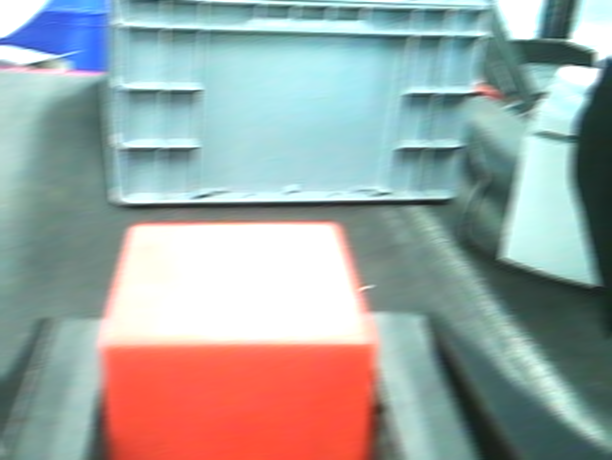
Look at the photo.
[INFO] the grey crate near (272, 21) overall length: 41 centimetres
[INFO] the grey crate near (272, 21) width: 23 centimetres
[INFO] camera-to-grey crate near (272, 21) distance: 80 centimetres
